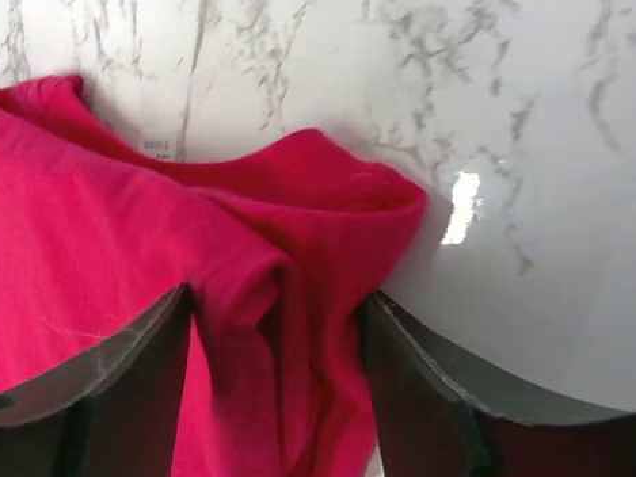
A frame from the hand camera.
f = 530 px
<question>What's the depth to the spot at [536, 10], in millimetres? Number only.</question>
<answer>120</answer>
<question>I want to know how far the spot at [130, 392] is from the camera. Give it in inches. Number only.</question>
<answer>3.6</answer>
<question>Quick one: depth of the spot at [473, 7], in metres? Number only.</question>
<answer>0.128</answer>
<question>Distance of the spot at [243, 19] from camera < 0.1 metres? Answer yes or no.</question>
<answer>no</answer>
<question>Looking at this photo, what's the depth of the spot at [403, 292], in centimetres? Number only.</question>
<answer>14.9</answer>
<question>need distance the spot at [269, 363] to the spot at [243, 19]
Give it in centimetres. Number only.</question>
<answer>11.1</answer>
